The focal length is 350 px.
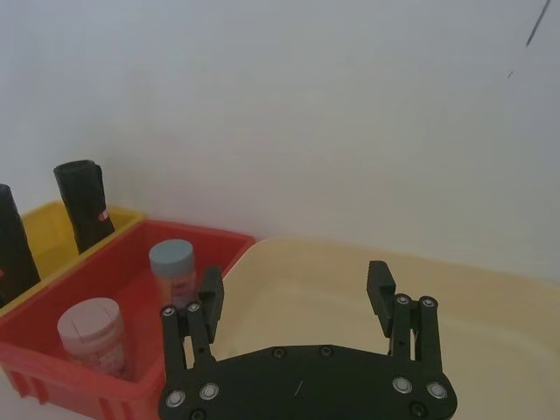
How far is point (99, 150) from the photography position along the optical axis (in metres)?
0.503

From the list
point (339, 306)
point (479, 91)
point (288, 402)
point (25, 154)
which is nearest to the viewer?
point (288, 402)

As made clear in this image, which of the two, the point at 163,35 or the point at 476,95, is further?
the point at 163,35

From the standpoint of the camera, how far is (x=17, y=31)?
0.460 meters

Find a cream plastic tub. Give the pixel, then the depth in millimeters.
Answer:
(490, 349), 363 millimeters

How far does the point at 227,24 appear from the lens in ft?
1.204

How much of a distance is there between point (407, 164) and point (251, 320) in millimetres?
250

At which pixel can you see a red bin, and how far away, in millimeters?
[215,241], 462 millimeters

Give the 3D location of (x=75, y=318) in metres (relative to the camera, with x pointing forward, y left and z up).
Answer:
(0.299, 0.181, -0.095)

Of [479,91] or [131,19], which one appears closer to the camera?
[479,91]

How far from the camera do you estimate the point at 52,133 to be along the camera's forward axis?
51.9cm

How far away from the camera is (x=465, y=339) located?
37.5 centimetres

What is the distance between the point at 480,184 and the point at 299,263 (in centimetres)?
22.3

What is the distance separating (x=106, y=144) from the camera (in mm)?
494

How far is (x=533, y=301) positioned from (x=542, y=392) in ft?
0.299

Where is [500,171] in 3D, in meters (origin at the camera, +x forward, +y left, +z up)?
(0.332, -0.214, 0.037)

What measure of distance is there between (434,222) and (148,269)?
1.270 feet

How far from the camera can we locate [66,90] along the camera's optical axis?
0.476 m

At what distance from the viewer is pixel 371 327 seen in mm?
396
